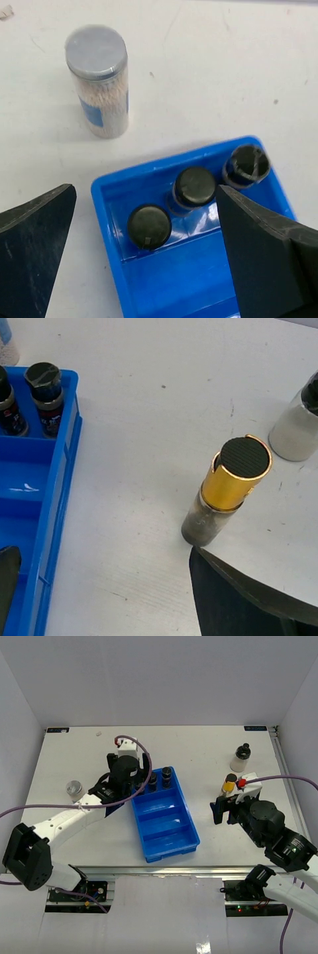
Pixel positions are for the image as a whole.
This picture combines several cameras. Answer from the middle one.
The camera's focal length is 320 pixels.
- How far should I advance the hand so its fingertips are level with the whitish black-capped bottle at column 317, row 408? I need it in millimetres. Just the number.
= 247
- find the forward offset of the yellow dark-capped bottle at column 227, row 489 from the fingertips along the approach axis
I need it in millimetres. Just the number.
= 104
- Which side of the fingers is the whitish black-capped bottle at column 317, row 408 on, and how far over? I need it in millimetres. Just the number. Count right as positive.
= +234
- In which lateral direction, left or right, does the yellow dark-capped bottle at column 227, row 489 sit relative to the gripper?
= right
